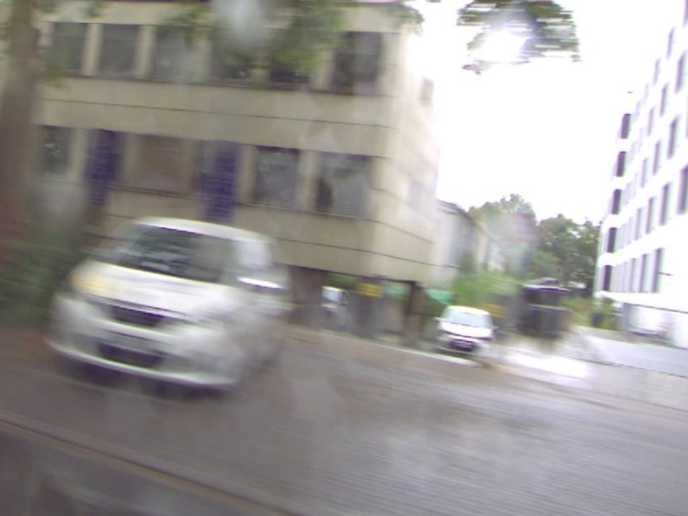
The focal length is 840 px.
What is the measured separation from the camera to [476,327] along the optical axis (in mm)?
28465

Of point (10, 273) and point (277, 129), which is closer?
point (10, 273)

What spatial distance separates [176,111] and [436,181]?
32.5 ft

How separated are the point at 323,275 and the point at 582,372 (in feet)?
21.5

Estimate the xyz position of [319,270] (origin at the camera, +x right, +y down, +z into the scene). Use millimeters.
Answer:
(-631, 297, 20334)

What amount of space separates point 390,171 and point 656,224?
2937cm

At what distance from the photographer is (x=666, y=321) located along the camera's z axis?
37360mm

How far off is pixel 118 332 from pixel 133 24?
54.3 ft

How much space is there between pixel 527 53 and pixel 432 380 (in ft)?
19.5

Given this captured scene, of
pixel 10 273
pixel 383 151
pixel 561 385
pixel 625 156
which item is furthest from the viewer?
pixel 625 156

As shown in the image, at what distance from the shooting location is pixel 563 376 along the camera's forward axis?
1463 centimetres

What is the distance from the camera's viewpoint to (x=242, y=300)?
7.69 metres

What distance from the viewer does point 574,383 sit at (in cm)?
1359

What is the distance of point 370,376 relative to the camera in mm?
10180

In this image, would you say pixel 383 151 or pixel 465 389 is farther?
pixel 383 151

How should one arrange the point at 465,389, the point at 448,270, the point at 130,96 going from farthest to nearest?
the point at 448,270, the point at 130,96, the point at 465,389

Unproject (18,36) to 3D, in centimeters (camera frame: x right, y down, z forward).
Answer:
(-367, -243, 896)

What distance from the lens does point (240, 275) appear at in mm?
7811

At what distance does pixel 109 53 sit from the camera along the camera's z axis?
25.4m

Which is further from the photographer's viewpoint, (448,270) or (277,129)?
(448,270)

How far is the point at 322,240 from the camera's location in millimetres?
20321

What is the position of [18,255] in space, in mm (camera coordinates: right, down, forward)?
(-3626, -9, 8968)

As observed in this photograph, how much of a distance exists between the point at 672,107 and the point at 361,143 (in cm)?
3035
